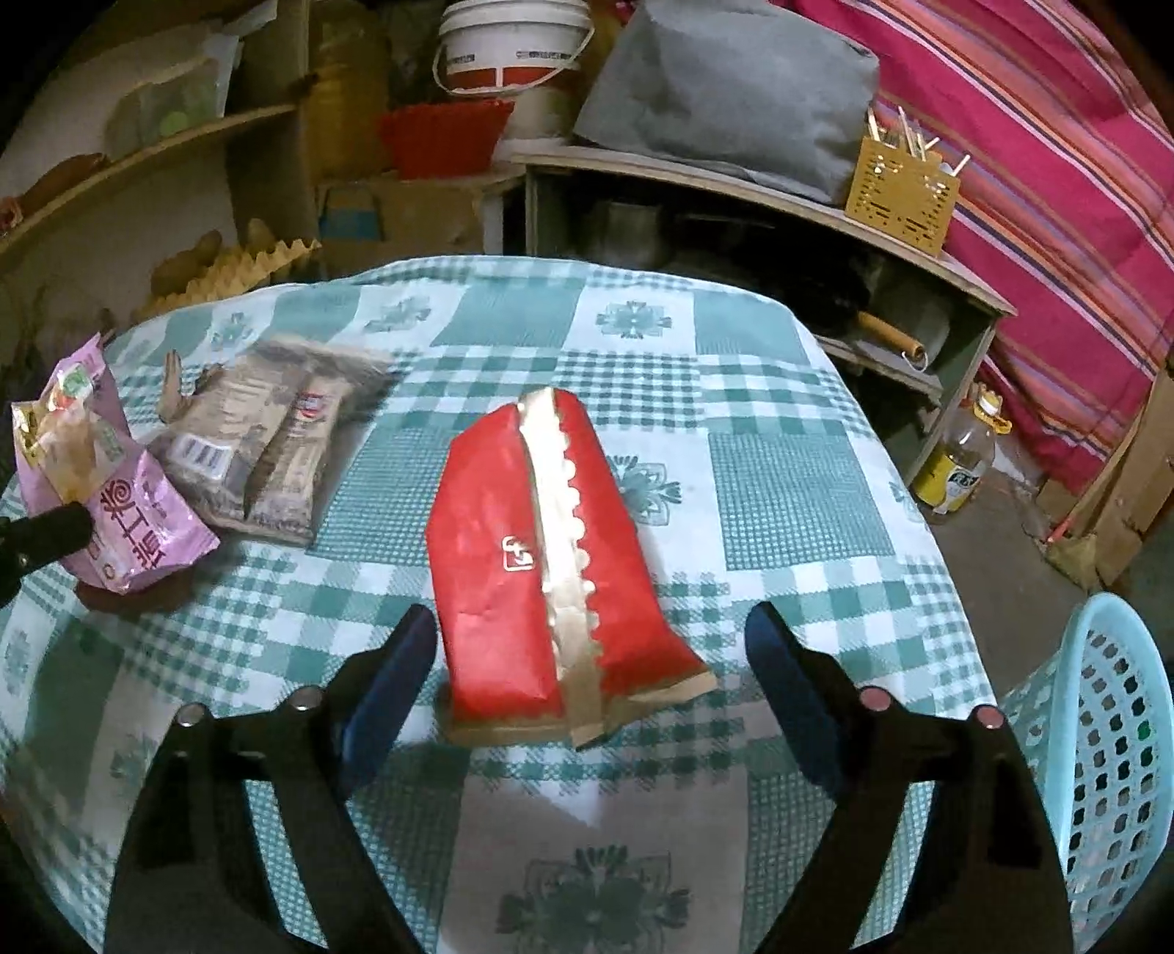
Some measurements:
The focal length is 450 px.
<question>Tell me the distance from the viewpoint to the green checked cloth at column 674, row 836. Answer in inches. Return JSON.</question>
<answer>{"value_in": 3.7}</answer>
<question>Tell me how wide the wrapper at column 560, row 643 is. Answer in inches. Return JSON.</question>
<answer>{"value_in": 2.2}</answer>
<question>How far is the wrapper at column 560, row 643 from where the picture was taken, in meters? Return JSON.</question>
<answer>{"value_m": 0.105}</answer>
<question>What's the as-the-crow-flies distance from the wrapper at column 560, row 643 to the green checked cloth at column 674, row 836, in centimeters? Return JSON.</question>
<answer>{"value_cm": 6.5}</answer>
